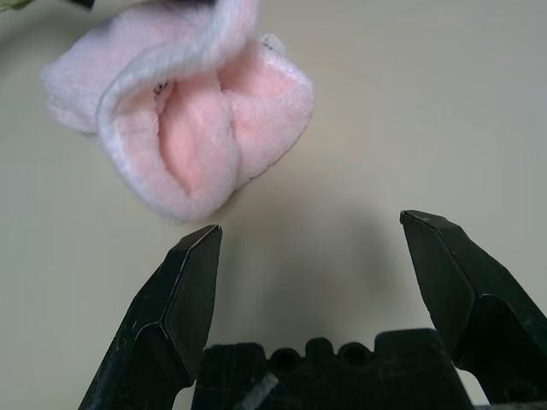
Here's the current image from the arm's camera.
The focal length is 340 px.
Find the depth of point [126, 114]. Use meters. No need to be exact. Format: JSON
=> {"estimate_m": 0.14}
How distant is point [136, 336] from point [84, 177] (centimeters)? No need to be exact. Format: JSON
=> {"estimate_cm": 17}
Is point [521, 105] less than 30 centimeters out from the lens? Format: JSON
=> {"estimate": true}
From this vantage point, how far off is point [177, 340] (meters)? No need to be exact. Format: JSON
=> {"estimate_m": 0.08}
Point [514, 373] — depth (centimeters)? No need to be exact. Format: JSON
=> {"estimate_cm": 7}
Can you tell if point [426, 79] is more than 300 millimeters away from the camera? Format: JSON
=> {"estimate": false}
